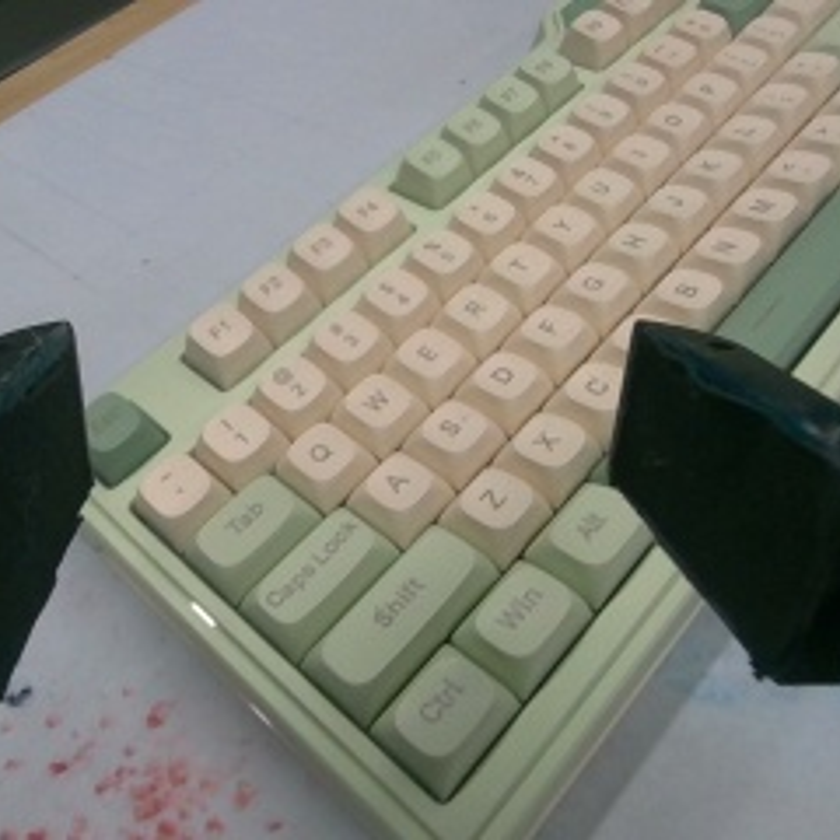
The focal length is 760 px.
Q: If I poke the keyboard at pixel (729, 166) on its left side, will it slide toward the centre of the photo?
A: No.
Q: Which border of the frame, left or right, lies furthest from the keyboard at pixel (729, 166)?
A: Left.
